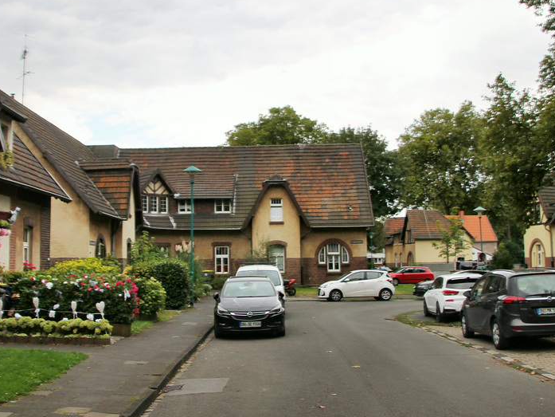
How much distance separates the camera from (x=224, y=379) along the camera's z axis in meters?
11.0

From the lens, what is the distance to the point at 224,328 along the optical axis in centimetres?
1663

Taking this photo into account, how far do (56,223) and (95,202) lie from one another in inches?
92.5

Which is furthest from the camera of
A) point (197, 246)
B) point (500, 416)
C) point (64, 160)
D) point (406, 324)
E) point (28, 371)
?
point (197, 246)

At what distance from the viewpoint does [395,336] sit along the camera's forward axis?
17.2 metres

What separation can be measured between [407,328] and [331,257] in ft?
71.9

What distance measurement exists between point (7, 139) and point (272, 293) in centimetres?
874

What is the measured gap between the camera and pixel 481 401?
29.6 ft

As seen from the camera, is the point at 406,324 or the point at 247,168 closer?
the point at 406,324

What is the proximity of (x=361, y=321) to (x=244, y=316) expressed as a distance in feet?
21.1

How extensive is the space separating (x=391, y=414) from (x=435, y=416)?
0.53 meters

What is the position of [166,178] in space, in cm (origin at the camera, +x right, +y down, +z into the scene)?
(-754, -205, 4403)

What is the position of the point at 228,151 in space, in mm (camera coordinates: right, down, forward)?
(-3492, -3995, 46085)

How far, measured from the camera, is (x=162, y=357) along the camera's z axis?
41.2ft

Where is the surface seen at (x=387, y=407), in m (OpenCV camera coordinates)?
(1.41, 2.55, 8.56)

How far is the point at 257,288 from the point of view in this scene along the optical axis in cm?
1828

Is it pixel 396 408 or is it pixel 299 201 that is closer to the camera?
pixel 396 408

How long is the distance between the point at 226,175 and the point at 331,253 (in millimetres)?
8931

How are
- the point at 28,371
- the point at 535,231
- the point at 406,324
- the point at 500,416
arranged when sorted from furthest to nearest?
the point at 535,231 → the point at 406,324 → the point at 28,371 → the point at 500,416

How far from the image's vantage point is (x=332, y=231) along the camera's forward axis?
137ft

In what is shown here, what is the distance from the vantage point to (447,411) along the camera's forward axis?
839 cm

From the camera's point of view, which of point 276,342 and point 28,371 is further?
point 276,342

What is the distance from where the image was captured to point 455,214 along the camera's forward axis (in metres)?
68.8
